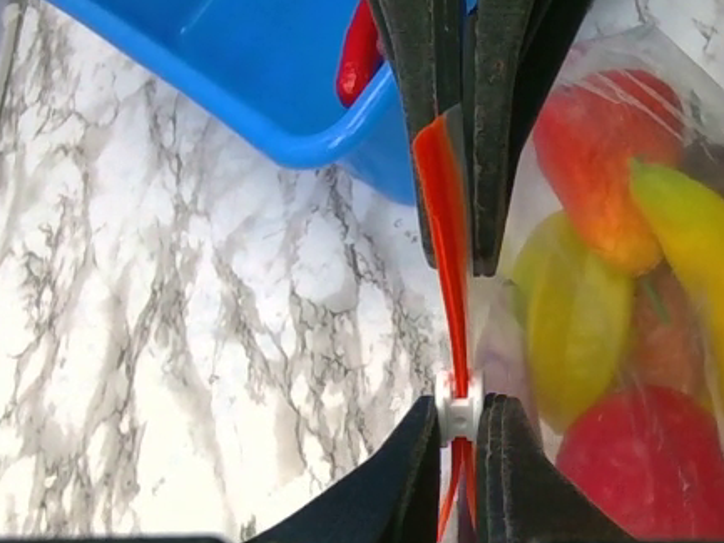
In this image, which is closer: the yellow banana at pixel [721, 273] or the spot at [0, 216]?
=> the yellow banana at pixel [721, 273]
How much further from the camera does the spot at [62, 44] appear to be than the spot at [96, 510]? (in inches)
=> 10.0 inches
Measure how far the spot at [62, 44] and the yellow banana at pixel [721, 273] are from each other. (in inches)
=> 28.5 inches
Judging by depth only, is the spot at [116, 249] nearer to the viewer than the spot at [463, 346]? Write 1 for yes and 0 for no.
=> 0
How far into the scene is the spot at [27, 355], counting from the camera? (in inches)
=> 24.7 inches
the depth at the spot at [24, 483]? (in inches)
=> 22.6 inches
